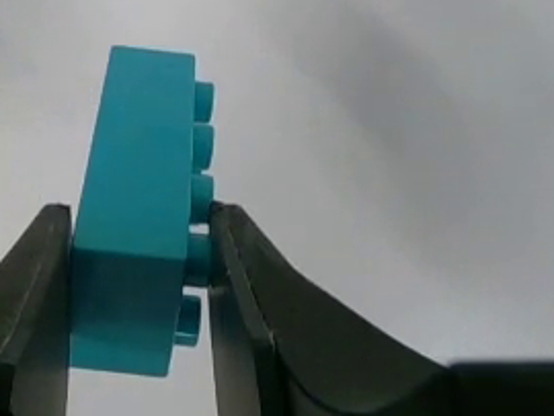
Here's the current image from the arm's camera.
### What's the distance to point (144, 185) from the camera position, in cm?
14.1

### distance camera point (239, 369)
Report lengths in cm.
9.5

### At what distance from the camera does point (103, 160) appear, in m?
0.144

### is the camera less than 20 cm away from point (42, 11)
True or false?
false

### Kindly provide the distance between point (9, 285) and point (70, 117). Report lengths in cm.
33.6

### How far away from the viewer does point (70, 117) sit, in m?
0.422

